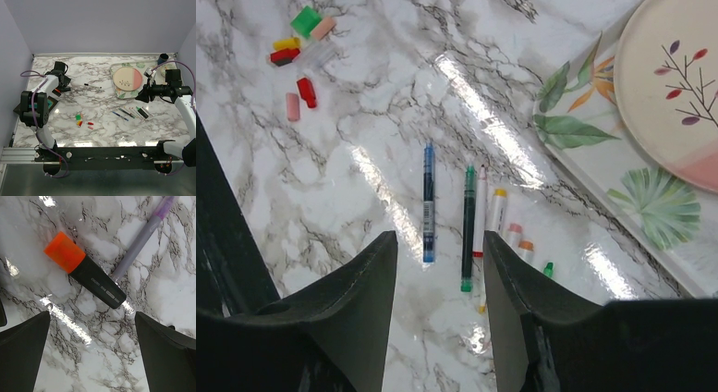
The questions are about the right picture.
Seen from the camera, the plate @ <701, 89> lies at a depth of 30 centimeters.
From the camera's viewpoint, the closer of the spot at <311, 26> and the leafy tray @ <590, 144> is the leafy tray @ <590, 144>.
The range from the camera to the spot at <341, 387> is 8 centimeters.
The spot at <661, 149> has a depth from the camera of 30 centimeters.
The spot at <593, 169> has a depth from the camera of 32 centimeters.
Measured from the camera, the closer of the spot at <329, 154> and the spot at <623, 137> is the spot at <623, 137>.
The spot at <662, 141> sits 30 centimeters from the camera.
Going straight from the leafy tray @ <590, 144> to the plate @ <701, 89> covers 10 centimeters.
